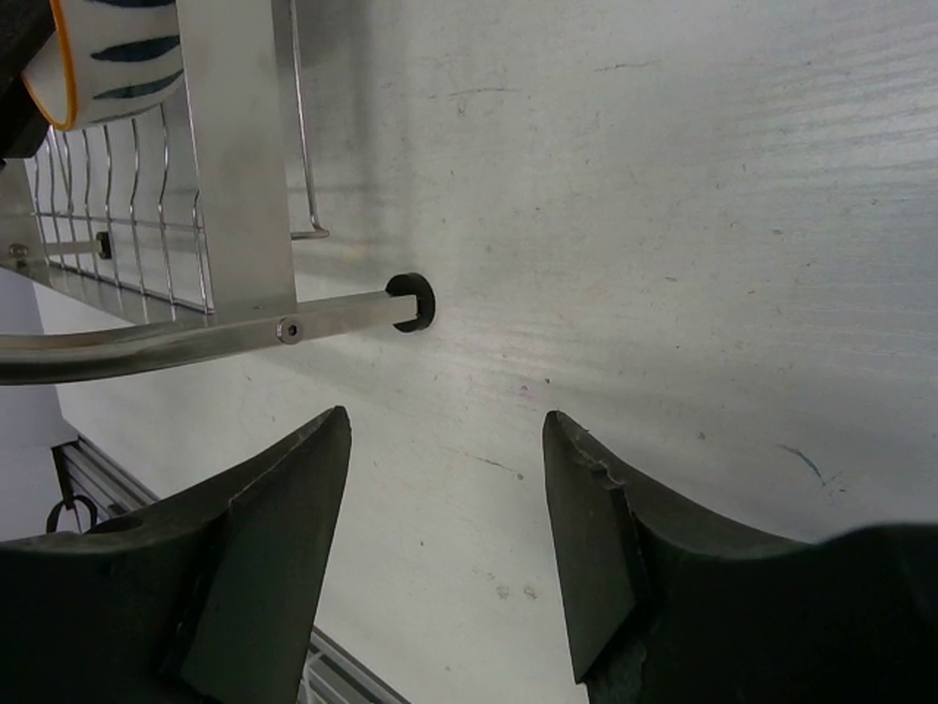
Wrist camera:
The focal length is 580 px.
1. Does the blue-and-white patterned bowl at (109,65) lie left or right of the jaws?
left
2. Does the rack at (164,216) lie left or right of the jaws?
left
